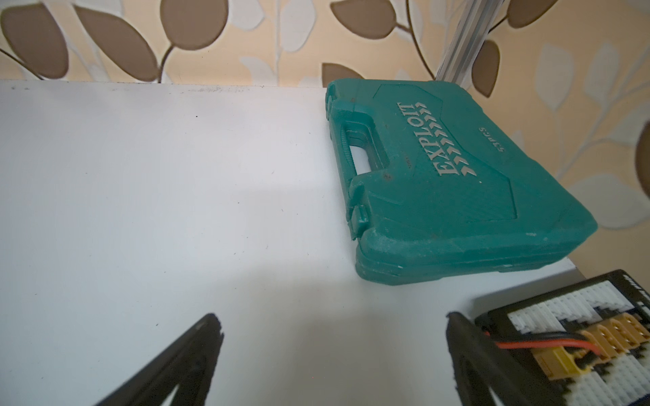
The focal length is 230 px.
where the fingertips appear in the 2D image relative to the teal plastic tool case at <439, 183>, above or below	below
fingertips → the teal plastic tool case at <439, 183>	0.144 meters
